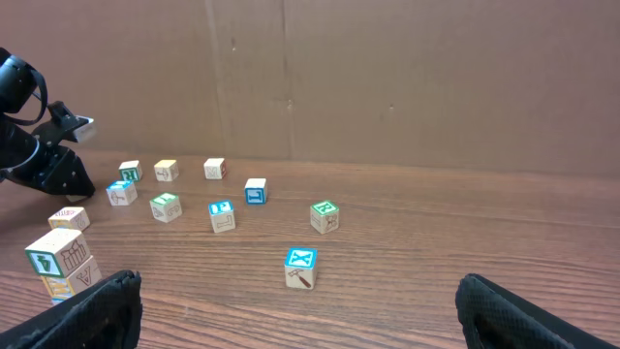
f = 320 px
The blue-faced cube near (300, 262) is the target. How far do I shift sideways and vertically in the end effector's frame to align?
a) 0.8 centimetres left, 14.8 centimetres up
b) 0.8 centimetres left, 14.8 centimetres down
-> b
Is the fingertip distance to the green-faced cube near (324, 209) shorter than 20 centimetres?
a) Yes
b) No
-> b
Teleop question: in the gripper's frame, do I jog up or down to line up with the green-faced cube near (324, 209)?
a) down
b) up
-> a
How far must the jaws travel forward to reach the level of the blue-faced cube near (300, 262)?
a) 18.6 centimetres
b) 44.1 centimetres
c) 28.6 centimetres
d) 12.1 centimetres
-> a
